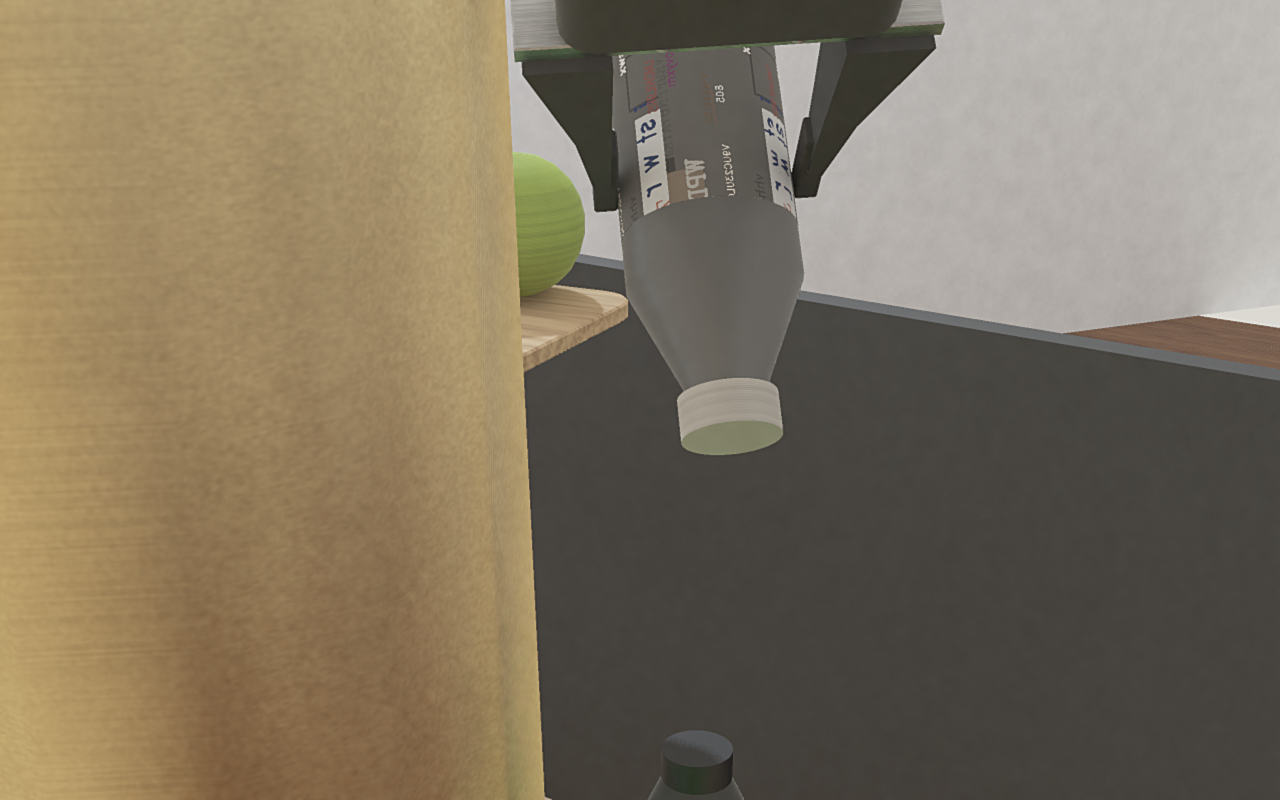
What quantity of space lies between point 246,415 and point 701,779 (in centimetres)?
53.2

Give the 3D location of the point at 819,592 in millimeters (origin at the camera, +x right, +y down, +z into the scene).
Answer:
(110, 118, 994)

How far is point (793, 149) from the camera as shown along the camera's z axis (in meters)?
4.16

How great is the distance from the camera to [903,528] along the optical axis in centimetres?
94.6

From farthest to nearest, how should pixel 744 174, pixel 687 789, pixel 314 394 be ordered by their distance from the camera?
pixel 687 789
pixel 744 174
pixel 314 394

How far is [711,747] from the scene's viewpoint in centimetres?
67.6

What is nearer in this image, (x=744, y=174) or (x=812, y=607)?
(x=744, y=174)

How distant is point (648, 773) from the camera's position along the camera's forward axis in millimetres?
1120

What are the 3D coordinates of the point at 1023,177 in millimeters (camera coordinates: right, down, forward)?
(1058, -614, 4470)

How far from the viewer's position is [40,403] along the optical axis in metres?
0.15

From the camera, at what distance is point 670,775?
2.193 feet

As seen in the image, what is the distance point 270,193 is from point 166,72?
15 mm

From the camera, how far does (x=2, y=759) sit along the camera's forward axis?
169 mm

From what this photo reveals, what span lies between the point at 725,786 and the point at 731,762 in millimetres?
10

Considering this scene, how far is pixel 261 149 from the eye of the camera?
0.15m

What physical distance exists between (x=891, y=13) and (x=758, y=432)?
13.1cm

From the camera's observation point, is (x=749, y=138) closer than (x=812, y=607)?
Yes
